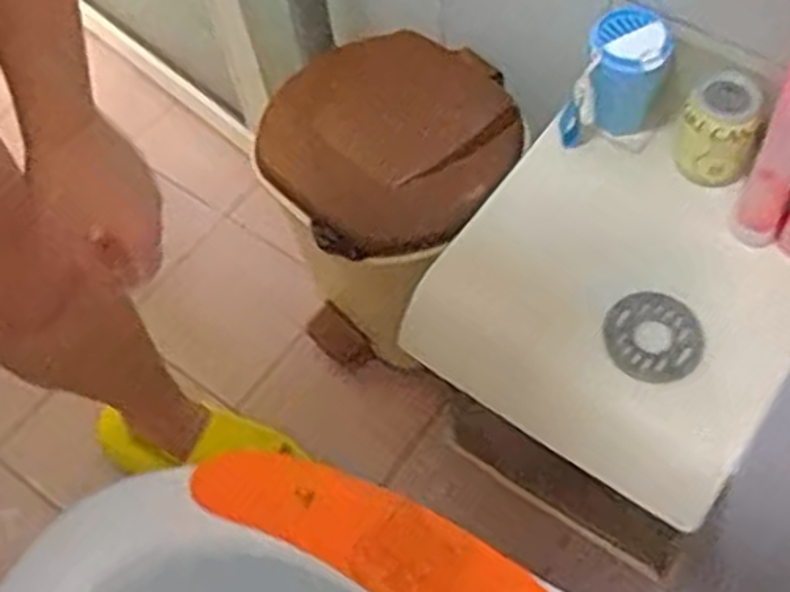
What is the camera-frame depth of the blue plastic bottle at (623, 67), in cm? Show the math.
Edges: (628, 4), (575, 148)
Actual span across the line of sight ≈ 14.2 cm
Span in pixels = √((628 − 575)² + (148 − 4)²) = 153 px
Focal length ≈ 950 px
Distance from the camera = focal length × actual span / span in pixels = 950 × 14.2 / 153 = 88.2 cm
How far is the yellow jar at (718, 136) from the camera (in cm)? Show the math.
Edges: (719, 71), (719, 188)
Actual span across the line of sight ≈ 10.7 cm
Span in pixels = 188 − 71 = 117 px
Distance from the camera = focal length × actual span / span in pixels = 950 × 10.7 / 117 = 86.9 cm
